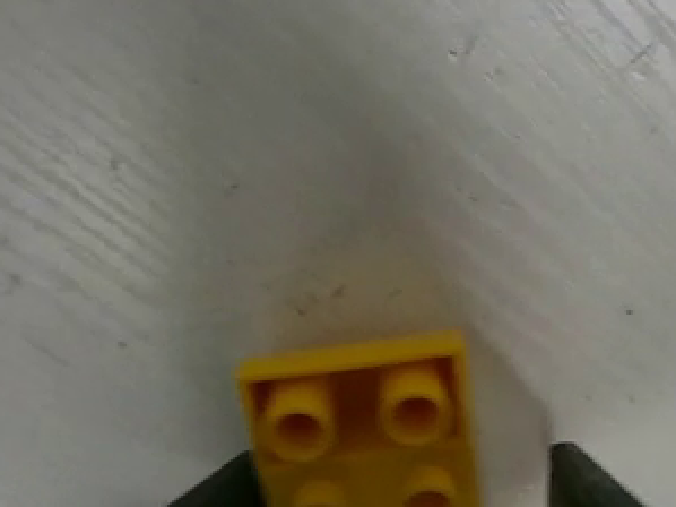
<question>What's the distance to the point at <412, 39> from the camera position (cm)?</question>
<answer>about 12.1 cm</answer>
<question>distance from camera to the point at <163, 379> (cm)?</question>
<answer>about 14.2 cm</answer>
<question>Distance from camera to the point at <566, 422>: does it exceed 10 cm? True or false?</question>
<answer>true</answer>
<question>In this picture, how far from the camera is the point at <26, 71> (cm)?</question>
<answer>about 12.4 cm</answer>
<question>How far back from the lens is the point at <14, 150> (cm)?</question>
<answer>about 12.8 cm</answer>
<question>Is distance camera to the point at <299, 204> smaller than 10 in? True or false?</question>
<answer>true</answer>
